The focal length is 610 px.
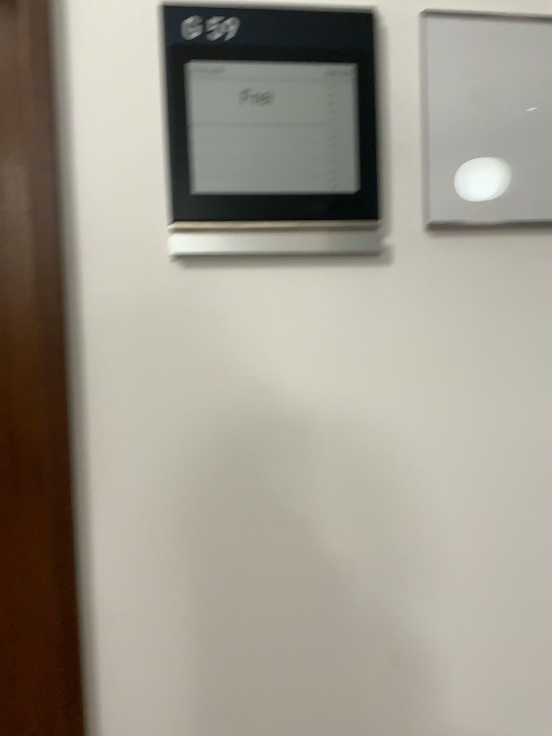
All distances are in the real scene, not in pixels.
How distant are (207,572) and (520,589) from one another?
343 millimetres

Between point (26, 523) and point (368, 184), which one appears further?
point (26, 523)

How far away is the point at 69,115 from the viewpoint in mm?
575

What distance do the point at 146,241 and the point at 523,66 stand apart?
429 millimetres

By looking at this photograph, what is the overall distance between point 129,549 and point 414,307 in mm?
378

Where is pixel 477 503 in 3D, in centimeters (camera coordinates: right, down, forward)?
(22, 15, 66)

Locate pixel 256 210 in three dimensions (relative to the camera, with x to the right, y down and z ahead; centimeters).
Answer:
(-2, -15, 60)

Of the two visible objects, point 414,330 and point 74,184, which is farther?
point 414,330

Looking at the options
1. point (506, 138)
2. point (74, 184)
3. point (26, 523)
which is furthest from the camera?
point (26, 523)

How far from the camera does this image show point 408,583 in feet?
2.14

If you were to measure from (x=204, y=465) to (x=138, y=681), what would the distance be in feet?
0.74

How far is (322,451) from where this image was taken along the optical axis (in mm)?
632

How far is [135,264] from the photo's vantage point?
60 cm

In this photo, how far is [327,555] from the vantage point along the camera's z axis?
25.0 inches

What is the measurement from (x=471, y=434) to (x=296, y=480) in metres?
0.19

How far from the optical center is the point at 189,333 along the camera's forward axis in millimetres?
607

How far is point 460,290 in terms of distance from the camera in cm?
64

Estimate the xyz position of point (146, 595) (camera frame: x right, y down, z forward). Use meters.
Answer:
(-0.13, 0.24, 0.61)

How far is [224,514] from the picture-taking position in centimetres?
62

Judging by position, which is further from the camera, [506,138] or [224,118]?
[506,138]

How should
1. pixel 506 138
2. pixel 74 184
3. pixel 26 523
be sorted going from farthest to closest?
pixel 26 523, pixel 506 138, pixel 74 184

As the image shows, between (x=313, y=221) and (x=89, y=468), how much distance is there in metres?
0.33

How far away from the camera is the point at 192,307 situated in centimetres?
61
